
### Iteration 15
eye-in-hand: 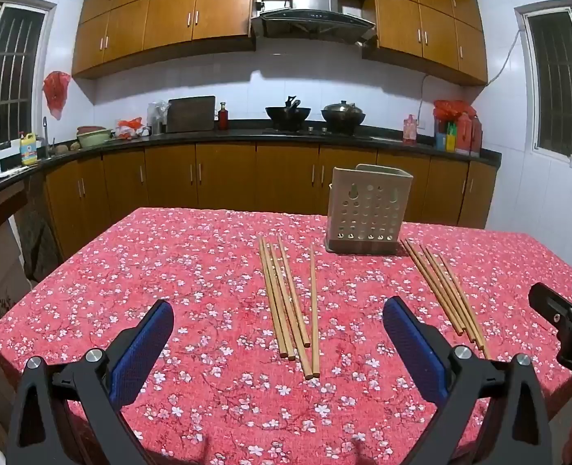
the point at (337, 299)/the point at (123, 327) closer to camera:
The point at (123, 327)
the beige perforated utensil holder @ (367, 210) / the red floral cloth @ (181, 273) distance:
0.304 meters
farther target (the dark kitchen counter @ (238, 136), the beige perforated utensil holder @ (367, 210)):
The dark kitchen counter

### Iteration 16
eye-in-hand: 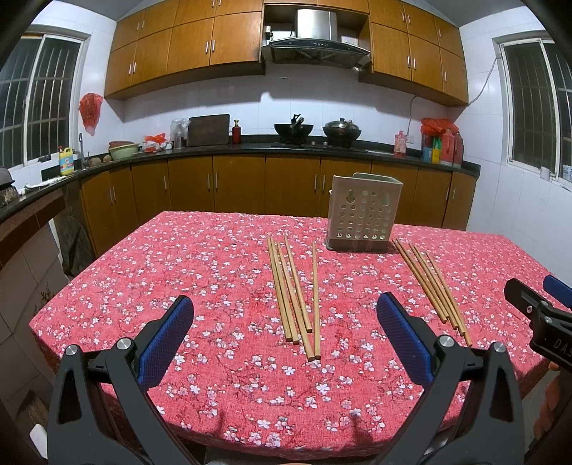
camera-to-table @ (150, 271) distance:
0.319 meters
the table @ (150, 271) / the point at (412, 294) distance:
0.428 meters
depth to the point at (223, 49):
1.268 meters

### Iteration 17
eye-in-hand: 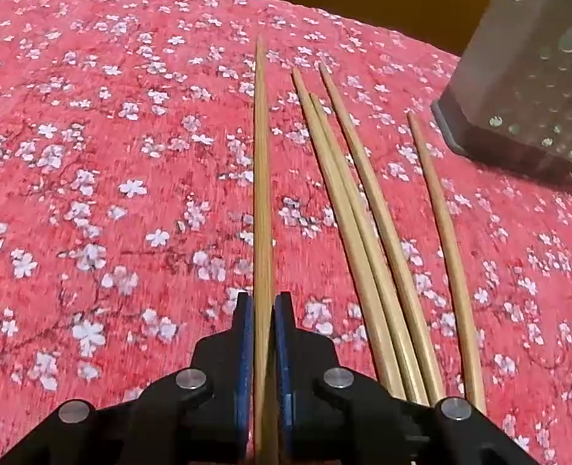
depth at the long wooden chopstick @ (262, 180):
0.167 meters
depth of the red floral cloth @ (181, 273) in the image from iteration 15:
0.342 meters
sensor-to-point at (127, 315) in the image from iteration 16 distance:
0.223 meters

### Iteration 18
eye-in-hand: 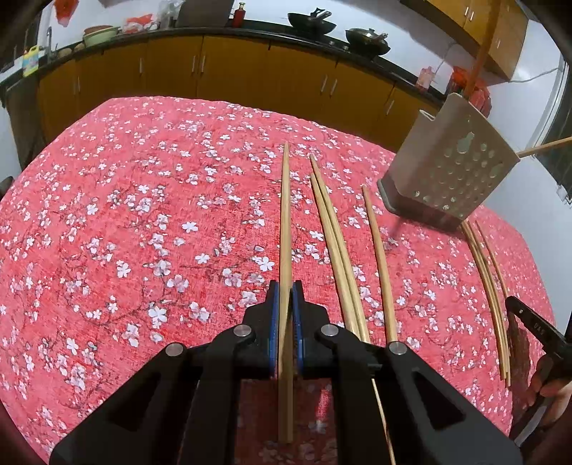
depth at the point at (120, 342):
0.083 meters
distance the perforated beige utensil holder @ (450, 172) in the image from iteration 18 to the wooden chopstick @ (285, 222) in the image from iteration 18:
0.174 meters

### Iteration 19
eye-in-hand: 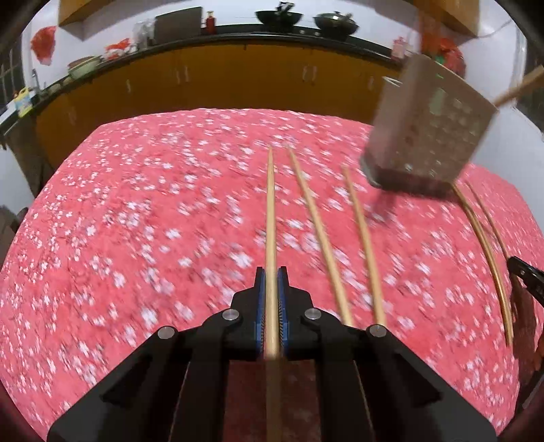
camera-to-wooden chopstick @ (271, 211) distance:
0.158 meters
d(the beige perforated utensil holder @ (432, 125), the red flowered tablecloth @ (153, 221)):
0.259 meters
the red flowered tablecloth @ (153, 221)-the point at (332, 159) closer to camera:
The red flowered tablecloth @ (153, 221)
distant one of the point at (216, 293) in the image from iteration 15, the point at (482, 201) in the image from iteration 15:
The point at (482, 201) in the image from iteration 15

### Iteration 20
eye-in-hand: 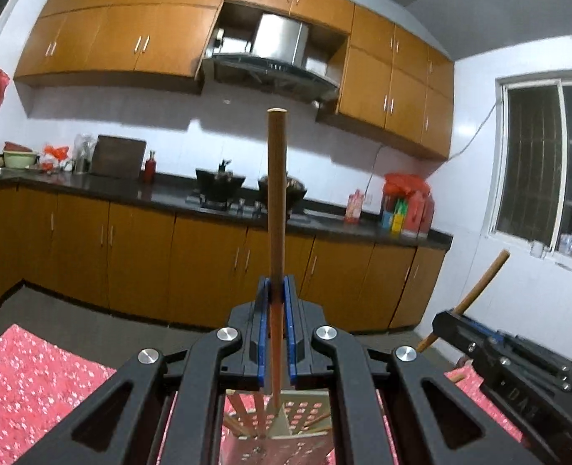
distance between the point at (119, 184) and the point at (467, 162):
2.537 meters
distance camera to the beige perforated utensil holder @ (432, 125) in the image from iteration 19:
0.134 meters
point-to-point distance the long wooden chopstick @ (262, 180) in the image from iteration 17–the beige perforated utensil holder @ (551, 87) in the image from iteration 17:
0.186 meters
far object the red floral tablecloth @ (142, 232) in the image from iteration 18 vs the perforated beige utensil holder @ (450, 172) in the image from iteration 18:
The perforated beige utensil holder
